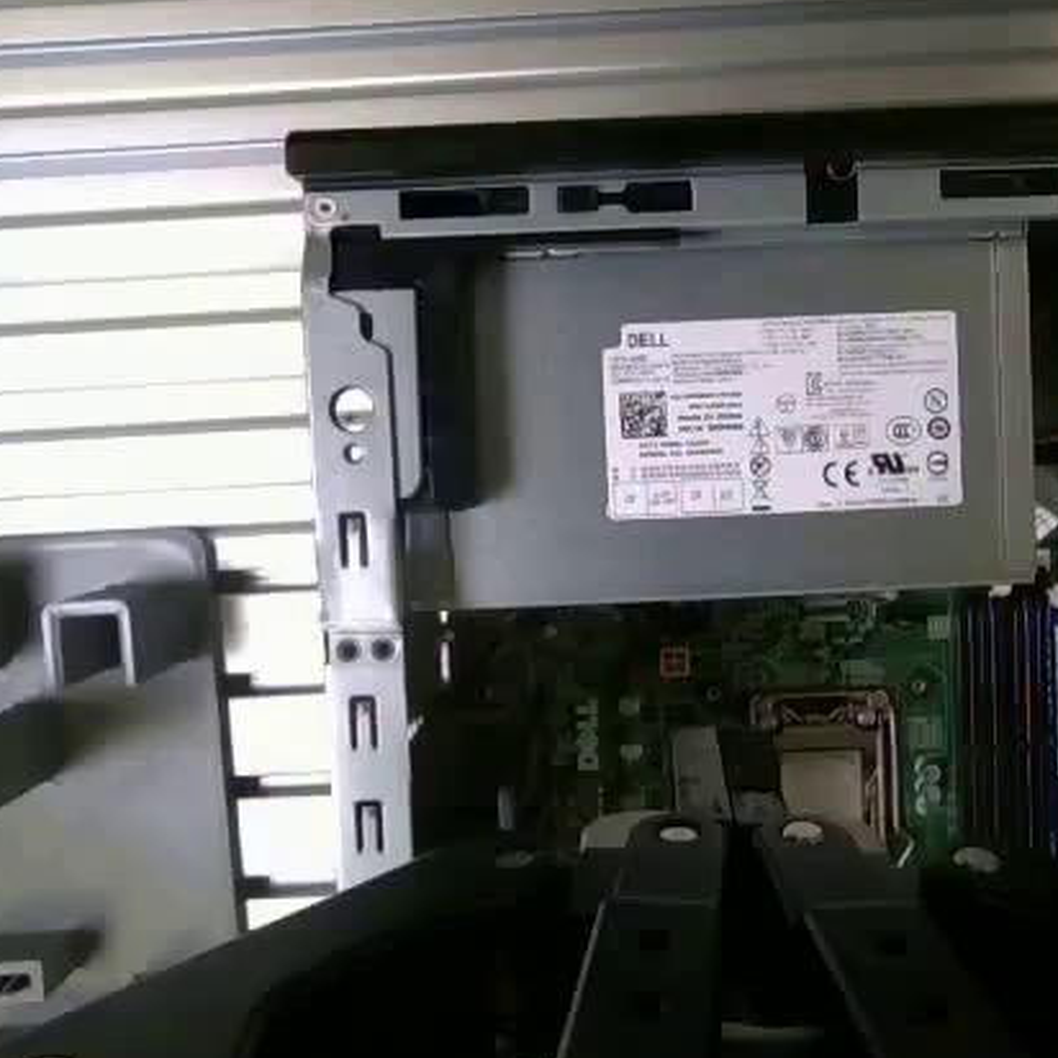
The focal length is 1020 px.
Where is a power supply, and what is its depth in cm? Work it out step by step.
Pixel: (769, 412)
Edge pixels: (475, 428), (1027, 402)
Apparent size = √((1027 − 475)² + (428 − 402)²) = 553 px
Physical size ≈ 12.1 cm
Depth = focal length × physical size ÷ apparent size = 1020 × 12.1 ÷ 553 = 22.3 cm
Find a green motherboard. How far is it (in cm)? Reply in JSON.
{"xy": [640, 694], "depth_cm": 36.5}
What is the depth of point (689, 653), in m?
0.367
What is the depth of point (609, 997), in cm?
8.2
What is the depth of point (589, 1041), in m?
0.076
